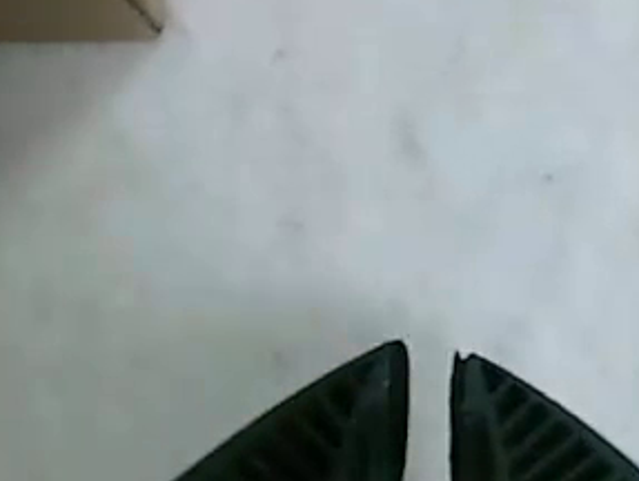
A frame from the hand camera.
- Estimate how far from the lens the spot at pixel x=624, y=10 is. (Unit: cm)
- around 15.0cm
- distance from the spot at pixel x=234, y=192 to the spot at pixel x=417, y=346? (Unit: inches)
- around 1.4in
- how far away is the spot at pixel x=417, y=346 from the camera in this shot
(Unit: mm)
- around 148mm
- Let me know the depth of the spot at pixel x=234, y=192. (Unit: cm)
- around 15.5cm
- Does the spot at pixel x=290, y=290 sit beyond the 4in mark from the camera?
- yep
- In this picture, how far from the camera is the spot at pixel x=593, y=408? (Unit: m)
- around 0.142m
